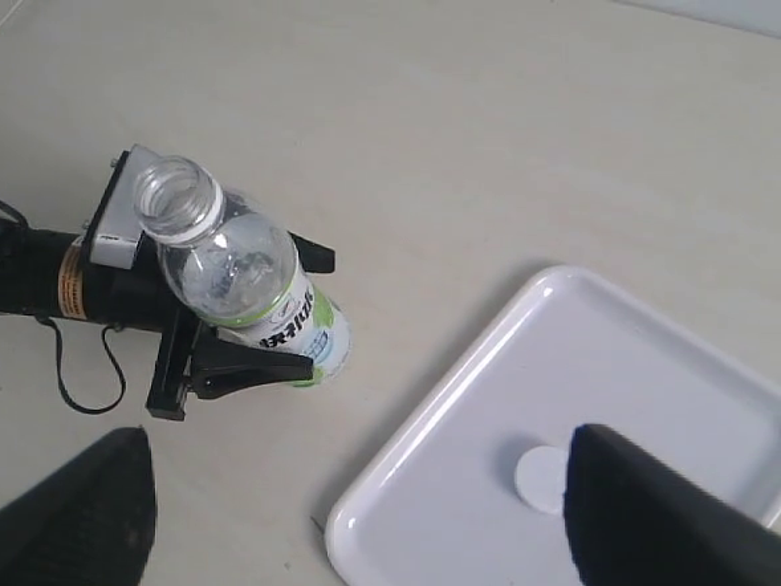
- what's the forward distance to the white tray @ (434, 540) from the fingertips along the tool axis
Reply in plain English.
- In the pointing direction, the distance still to close between the jaws and the white tray @ (434, 540) is 0.239 meters.
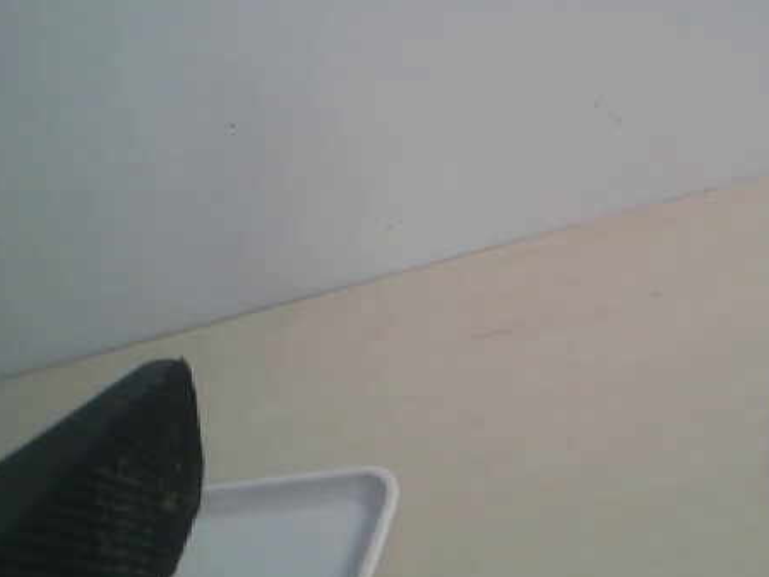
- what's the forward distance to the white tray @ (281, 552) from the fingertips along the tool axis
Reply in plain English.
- In the pointing direction, the distance still to close between the jaws and the white tray @ (281, 552) is 0.254 meters.
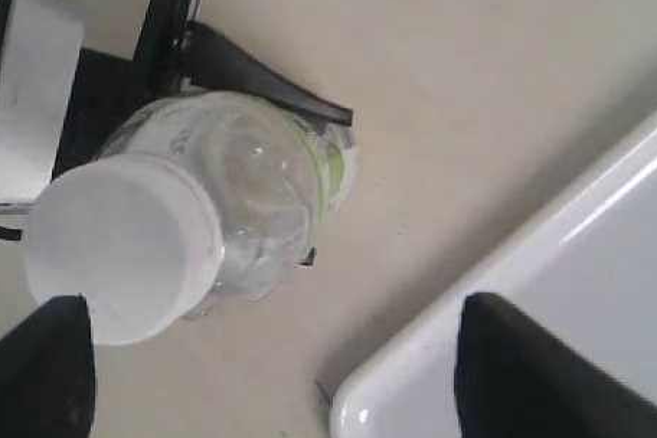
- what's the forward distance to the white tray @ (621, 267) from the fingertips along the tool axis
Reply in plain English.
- In the pointing direction, the distance still to close between the jaws and the white tray @ (621, 267) is 0.164 meters.
